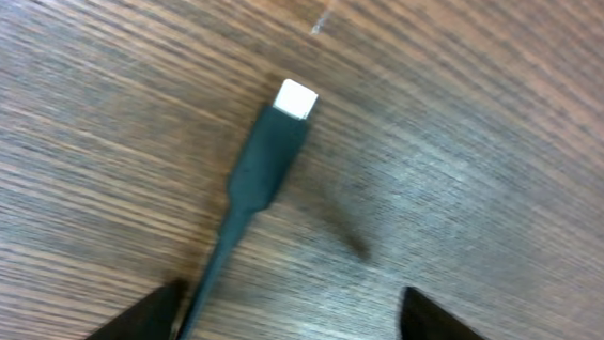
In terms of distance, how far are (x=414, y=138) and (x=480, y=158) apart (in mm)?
22

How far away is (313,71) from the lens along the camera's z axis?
0.080 meters

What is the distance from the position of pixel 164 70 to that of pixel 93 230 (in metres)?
0.043

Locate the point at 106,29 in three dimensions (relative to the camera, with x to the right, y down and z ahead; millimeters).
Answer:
(-40, -28, 68)

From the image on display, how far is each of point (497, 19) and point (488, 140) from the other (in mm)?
31

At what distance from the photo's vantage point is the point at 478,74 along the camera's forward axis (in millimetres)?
90

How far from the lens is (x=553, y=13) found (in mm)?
89

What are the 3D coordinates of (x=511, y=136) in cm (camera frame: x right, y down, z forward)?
(5.8, -0.9, 9.9)

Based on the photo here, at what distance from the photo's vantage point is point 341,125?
0.087 metres

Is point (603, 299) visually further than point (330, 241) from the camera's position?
Yes

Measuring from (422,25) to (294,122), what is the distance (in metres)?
0.038

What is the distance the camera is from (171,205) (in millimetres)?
84

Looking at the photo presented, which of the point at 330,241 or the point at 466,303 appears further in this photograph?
the point at 466,303

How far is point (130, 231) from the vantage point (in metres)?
0.084

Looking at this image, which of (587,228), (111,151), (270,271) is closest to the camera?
(111,151)

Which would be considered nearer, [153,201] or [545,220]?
[153,201]

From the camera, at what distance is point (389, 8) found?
0.260 ft

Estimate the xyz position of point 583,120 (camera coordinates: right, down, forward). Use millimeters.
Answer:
(80, -14, 102)

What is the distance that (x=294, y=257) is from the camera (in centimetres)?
9.7

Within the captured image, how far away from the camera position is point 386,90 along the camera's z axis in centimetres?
8.6

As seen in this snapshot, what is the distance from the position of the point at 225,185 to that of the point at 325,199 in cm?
2.7

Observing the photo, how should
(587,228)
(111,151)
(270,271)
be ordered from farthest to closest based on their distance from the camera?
(587,228) > (270,271) > (111,151)

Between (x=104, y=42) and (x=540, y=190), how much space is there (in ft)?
0.406
